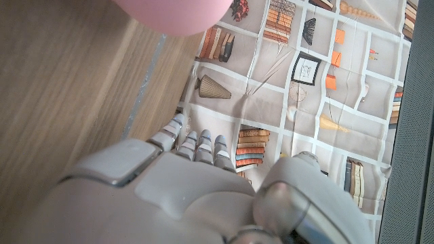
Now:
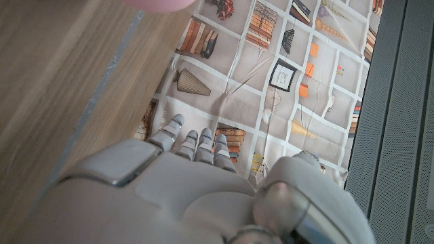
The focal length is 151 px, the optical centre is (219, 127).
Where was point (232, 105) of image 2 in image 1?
[254, 105]
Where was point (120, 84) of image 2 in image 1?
[151, 99]
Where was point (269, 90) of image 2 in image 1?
[292, 86]
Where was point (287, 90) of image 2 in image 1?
[312, 84]
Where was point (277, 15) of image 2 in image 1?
[295, 6]
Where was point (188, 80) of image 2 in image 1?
[208, 85]
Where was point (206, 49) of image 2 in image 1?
[224, 53]
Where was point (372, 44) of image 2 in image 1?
[413, 19]
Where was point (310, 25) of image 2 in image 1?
[333, 10]
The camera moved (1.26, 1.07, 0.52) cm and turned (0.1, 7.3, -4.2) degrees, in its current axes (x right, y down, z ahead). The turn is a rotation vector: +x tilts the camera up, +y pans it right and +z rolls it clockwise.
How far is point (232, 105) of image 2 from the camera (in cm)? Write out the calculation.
Same point in image 1: (254, 105)
Lens distortion: small
Without the rotation = (254, 105) rotated by (-0.1, -7.3, 4.2) degrees = (236, 108)
Disparity in x = 236 − 232 = 4 px, too small to triangulate
Depth by eye ≈ 56.3 cm
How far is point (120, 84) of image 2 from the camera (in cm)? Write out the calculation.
Same point in image 1: (151, 99)
Lens distortion: small
Without the rotation = (151, 99) rotated by (-0.1, -7.3, 4.2) degrees = (129, 91)
Disparity in x = 129 − 120 = 9 px, too small to triangulate
Depth by eye ≈ 27.7 cm
